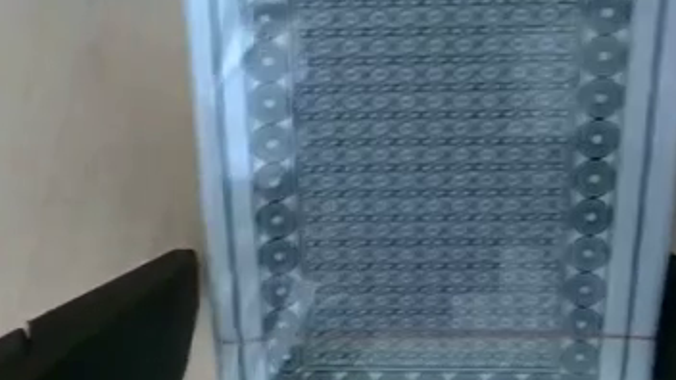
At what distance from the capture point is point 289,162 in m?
0.084

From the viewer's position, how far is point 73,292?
11.2 centimetres

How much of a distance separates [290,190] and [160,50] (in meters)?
0.033

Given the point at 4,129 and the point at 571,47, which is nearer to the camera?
the point at 571,47

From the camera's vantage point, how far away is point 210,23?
0.079 m

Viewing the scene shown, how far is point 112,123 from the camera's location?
0.333ft

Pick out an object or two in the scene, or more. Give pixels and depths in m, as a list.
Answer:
- white card (433, 133): 0.082 m

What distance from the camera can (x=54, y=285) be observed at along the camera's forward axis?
112 mm

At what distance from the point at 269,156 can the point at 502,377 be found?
1.85 inches

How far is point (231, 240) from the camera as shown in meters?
0.088

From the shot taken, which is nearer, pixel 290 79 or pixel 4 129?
pixel 290 79

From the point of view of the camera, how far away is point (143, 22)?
96 mm

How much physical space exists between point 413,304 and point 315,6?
43 mm

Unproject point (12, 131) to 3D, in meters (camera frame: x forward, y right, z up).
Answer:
(0.103, -0.054, 0.010)

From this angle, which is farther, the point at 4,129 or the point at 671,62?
the point at 4,129

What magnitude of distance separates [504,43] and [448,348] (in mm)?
44

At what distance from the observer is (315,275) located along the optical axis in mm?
89

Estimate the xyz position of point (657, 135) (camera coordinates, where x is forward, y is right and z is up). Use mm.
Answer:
(80, 42, 7)
